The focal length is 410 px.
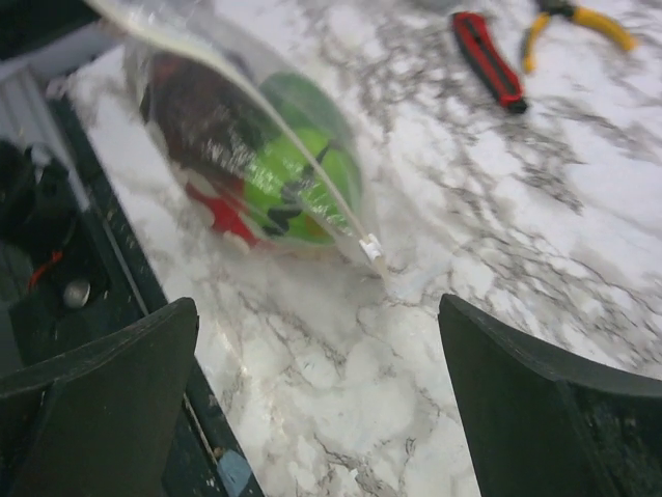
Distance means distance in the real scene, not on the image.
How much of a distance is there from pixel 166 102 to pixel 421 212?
0.822 ft

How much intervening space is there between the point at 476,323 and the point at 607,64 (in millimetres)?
469

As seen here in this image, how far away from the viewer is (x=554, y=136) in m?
0.412

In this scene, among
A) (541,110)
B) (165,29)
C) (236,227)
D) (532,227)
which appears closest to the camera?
(165,29)

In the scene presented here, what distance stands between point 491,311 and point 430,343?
0.202 feet

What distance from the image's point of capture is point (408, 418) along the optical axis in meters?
0.338

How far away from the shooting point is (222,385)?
0.373 meters

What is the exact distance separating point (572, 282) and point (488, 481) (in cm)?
31.1

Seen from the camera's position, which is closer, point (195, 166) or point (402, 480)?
point (195, 166)

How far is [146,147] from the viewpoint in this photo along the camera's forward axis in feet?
1.614

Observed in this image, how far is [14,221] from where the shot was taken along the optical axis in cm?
38.4

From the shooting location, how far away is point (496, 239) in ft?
1.256

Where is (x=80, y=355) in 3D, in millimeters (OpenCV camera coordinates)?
(-58, 25, 93)

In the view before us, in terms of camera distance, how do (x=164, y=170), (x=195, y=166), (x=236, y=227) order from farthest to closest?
(x=164, y=170), (x=236, y=227), (x=195, y=166)

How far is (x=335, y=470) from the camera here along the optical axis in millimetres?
332

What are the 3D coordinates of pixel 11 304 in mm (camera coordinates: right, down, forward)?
(-345, 61, 437)

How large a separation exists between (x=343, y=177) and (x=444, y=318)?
14.2 centimetres

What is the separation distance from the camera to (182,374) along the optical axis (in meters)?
0.131

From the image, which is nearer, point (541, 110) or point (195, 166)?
point (195, 166)

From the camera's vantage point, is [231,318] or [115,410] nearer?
[115,410]

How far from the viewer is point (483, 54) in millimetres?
447

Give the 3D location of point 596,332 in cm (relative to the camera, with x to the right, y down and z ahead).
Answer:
(22.4, 7.1, 33.9)

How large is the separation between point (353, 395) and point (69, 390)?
302 millimetres
